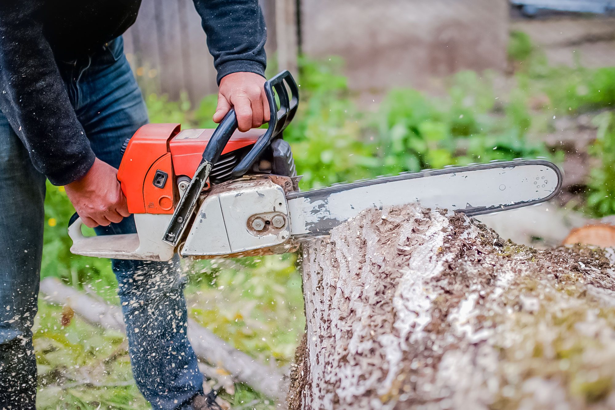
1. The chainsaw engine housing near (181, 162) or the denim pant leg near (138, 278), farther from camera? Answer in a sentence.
Between the chainsaw engine housing near (181, 162) and the denim pant leg near (138, 278), the object deeper in the scene is the denim pant leg.
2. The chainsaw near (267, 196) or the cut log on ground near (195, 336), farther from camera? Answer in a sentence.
Between the chainsaw near (267, 196) and the cut log on ground near (195, 336), the object deeper in the scene is the cut log on ground.
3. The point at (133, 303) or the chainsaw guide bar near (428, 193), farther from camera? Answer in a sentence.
Between the point at (133, 303) and the chainsaw guide bar near (428, 193), the object deeper in the scene is the point at (133, 303).
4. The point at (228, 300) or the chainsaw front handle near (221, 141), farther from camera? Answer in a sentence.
Between the point at (228, 300) and the chainsaw front handle near (221, 141), the object deeper in the scene is the point at (228, 300).
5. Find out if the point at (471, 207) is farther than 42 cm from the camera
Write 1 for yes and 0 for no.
1
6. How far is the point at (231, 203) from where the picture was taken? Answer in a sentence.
The distance from the camera to the point at (231, 203) is 845 mm.
